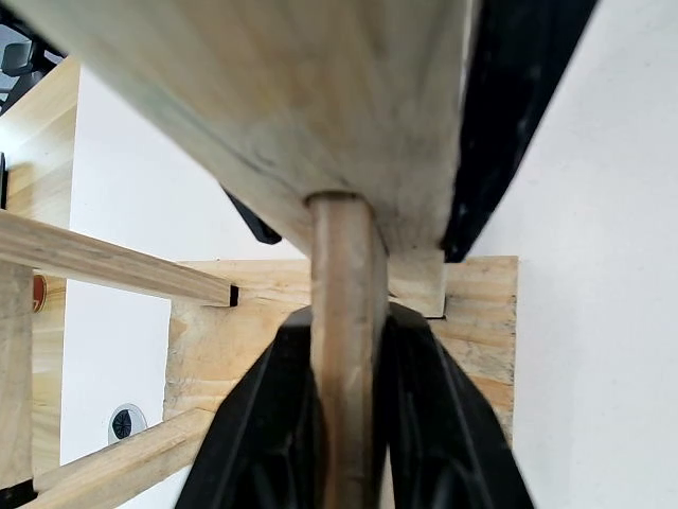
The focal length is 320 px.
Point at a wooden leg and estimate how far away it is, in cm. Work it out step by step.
Location: (350, 294)
Edges: (311, 351), (372, 351)
Apparent size = 372 − 311 = 61 px
Actual size ≈ 1.2 cm
Distance = focal length × actual size / apparent size = 320 × 1.2 / 61 = 6.3 cm
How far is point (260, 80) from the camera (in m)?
0.043
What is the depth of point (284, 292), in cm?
19.9
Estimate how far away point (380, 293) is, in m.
0.070
